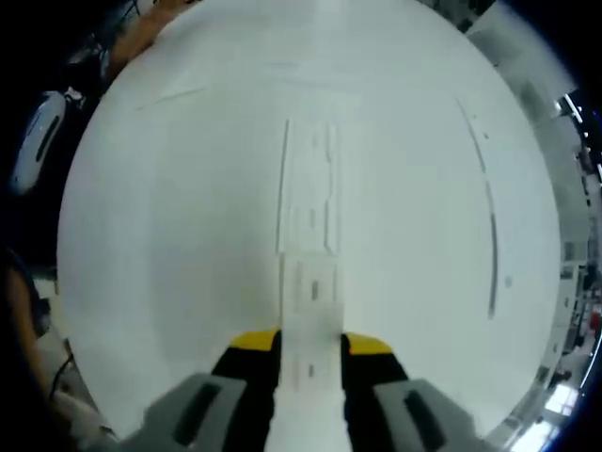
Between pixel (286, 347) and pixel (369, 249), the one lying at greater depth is pixel (369, 249).
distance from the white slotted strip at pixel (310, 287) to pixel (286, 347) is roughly 4 centimetres
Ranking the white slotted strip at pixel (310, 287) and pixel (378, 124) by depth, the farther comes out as pixel (378, 124).
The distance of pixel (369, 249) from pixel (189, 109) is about 20 centimetres.
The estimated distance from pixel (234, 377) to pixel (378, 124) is 20 centimetres.
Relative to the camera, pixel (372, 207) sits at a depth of 14 centimetres.
